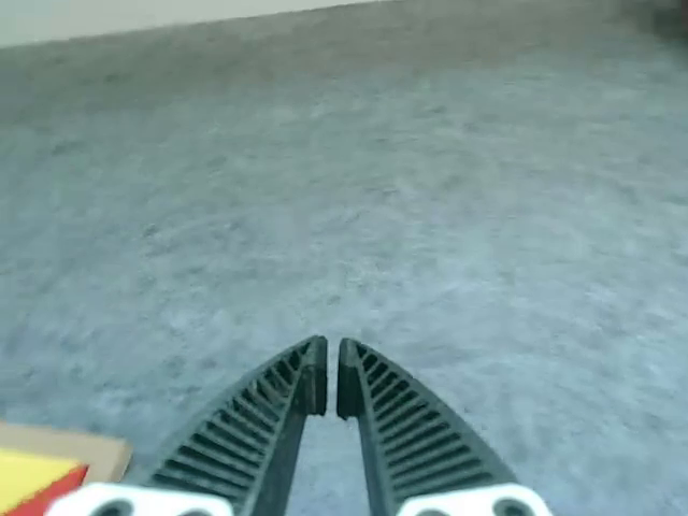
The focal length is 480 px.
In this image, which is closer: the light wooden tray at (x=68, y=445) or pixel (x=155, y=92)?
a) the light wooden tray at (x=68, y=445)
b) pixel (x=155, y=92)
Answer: a
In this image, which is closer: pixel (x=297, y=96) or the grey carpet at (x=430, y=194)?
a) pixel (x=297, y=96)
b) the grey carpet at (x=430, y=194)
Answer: b
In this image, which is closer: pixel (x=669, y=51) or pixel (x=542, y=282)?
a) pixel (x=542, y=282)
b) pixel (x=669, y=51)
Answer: a
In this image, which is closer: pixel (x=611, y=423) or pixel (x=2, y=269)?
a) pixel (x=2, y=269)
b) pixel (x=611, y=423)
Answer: b
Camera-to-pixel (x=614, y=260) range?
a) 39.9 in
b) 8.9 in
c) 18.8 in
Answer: b
